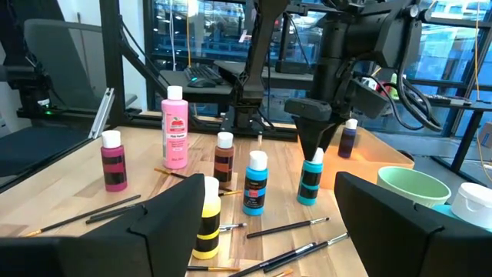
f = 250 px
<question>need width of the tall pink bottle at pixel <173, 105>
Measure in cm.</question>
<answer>4.6 cm, roughly.</answer>
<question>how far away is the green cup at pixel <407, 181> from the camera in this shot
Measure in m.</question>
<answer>Looks like 0.349 m.</answer>
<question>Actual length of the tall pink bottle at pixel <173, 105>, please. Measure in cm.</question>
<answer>I make the tall pink bottle at pixel <173, 105> about 16.4 cm.</answer>
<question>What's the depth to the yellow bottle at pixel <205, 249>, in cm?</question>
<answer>Approximately 29.7 cm.</answer>
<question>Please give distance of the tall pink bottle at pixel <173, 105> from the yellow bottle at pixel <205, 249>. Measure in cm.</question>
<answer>Somewhere around 27.3 cm.</answer>
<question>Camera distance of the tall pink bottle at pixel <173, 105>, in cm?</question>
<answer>46.5 cm.</answer>
